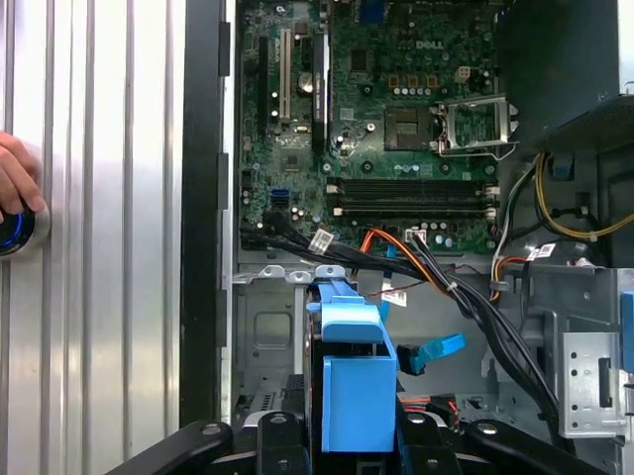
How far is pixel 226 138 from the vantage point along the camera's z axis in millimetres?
221

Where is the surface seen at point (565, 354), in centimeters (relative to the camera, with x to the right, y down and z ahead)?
(14.5, 6.5, 22.5)

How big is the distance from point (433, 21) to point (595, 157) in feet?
0.69

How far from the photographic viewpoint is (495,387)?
1.261 feet

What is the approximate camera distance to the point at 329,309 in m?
0.12

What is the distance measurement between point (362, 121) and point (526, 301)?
21.4 centimetres

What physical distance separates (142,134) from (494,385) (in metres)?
0.43

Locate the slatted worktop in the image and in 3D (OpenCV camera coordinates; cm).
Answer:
(110, 248), at (-20.2, 0.7, 38.6)

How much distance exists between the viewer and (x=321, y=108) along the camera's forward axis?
11.99 inches

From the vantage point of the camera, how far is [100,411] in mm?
379

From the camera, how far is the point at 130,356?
0.38m

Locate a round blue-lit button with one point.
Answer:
(12, 231)

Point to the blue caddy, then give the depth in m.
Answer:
[352,376], 0.109 m

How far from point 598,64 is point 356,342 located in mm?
266

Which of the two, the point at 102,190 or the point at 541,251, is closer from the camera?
the point at 541,251

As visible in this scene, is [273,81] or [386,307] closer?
[386,307]

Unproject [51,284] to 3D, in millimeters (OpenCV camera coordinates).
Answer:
(-260, 42, 383)

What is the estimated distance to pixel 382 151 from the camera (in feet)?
1.23

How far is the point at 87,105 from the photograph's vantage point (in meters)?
0.39
